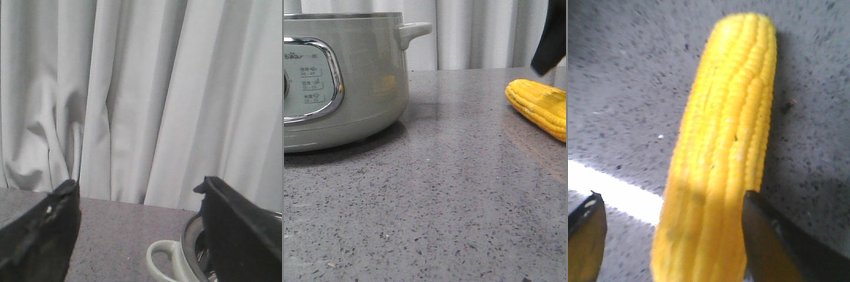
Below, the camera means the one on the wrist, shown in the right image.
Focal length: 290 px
Query: Determine the lateral and vertical displacement of the end effector required to align it with the corn @ (x=723, y=152) in the gripper's frame.
Result: Right 2.7 cm / up 0.8 cm.
Query: Compute the depth of the corn @ (x=723, y=152) in camera coordinates.
Result: 15.3 cm.
